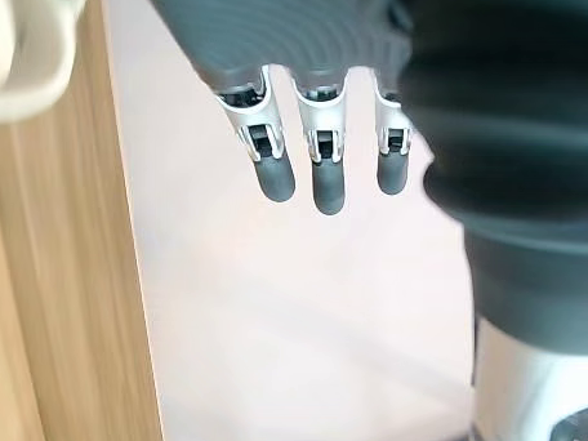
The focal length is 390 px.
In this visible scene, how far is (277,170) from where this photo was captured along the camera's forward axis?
0.554ft

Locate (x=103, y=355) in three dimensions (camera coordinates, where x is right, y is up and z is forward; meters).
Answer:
(-0.125, -0.090, 0.273)

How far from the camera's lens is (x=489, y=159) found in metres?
0.046

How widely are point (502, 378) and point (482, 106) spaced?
4.3 cm

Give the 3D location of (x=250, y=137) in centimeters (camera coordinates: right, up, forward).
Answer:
(-1.5, 3.0, 14.9)

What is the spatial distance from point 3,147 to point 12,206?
1.31 inches

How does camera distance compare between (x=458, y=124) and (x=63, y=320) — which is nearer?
(x=458, y=124)

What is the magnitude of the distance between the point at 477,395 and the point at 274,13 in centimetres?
6.8

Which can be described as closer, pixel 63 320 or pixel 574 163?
pixel 574 163

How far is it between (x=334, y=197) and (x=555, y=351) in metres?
0.132

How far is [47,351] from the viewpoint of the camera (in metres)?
0.262

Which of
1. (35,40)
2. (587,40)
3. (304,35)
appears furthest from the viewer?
(35,40)

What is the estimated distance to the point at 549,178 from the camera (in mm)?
43

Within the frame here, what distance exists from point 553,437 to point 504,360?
0.045 ft

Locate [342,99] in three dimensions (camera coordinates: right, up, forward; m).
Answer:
(0.018, 0.043, 0.143)

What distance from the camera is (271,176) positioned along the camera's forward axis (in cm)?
17.1

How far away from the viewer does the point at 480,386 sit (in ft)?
0.202

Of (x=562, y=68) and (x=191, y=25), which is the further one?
(x=191, y=25)

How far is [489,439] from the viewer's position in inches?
2.32

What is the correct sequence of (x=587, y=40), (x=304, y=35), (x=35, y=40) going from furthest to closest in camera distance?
(x=35, y=40), (x=304, y=35), (x=587, y=40)

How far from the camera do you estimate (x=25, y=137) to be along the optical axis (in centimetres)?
25.6

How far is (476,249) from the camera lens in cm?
5.7

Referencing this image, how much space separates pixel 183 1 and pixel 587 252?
0.062 metres
